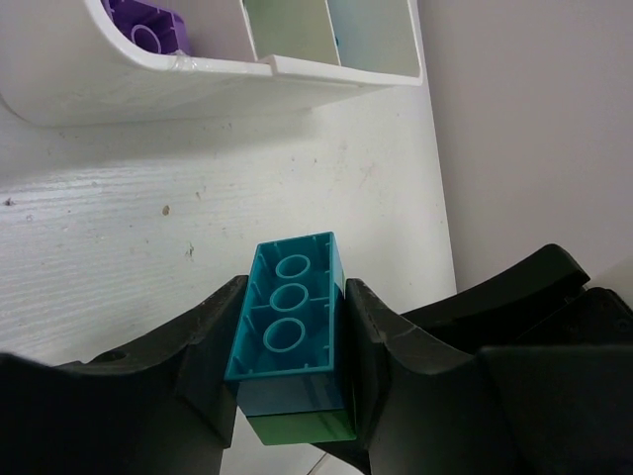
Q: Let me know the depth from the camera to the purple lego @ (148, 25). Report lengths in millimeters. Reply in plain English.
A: Close to 159 millimetres.
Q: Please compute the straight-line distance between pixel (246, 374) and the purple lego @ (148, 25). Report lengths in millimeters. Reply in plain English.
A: Approximately 146 millimetres.
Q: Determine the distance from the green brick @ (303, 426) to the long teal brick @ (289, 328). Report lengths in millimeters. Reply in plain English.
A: About 29 millimetres.
